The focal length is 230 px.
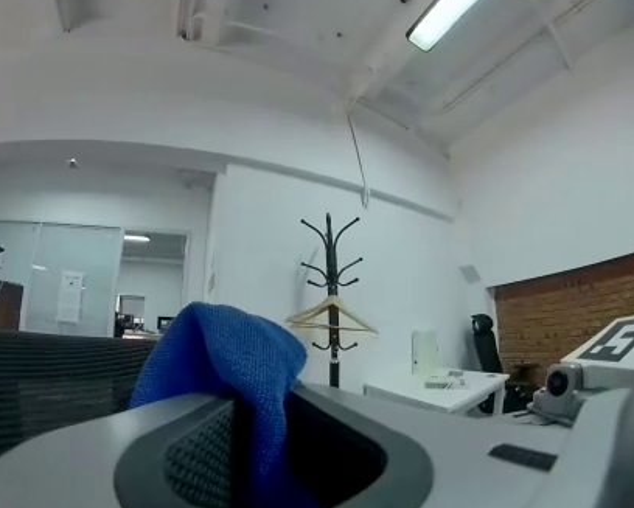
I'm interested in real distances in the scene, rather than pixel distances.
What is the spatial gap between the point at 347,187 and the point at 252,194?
2.429ft

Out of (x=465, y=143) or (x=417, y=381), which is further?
(x=465, y=143)

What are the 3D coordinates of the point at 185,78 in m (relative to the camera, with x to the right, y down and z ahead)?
(-0.872, -1.304, 1.319)

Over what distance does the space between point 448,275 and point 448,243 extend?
0.345 metres

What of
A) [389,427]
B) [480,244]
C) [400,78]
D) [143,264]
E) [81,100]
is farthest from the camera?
[143,264]

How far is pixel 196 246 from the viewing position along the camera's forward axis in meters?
2.835

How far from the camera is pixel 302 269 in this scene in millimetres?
1390

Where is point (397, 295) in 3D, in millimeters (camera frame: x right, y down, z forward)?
(597, 302, 1732)

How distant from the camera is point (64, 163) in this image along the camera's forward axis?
1828mm

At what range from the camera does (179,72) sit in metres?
1.310

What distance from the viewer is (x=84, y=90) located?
36.53 inches

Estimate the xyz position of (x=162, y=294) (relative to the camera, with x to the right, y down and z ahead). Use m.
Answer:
(-3.703, 0.957, 4.829)

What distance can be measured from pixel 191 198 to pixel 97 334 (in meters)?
2.220

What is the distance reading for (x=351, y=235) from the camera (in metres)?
1.655

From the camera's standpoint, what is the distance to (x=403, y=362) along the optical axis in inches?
63.51

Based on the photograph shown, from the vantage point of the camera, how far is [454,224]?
2456 mm

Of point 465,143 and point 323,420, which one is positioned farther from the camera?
point 465,143

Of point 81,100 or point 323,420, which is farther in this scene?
point 81,100

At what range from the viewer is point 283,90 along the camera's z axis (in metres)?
1.717

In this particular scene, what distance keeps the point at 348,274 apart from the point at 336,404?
1490 mm

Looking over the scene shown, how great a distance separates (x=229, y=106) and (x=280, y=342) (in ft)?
5.864

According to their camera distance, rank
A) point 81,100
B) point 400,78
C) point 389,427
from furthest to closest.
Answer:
point 400,78
point 81,100
point 389,427

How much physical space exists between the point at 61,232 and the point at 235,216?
2912 millimetres
